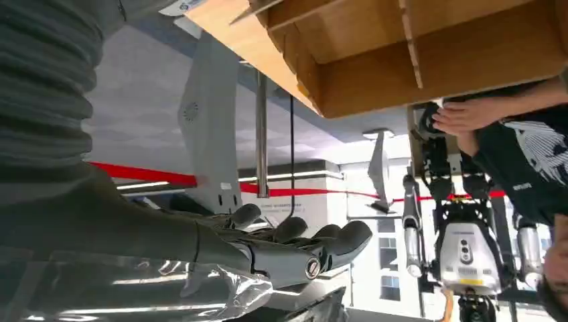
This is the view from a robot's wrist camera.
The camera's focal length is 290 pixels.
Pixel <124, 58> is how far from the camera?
181.1 centimetres

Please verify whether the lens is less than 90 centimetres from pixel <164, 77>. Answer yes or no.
no

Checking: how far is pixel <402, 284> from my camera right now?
545.7 centimetres

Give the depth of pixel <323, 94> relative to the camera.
30.2 centimetres

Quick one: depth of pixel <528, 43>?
22.0 centimetres

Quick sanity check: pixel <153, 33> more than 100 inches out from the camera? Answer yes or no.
no

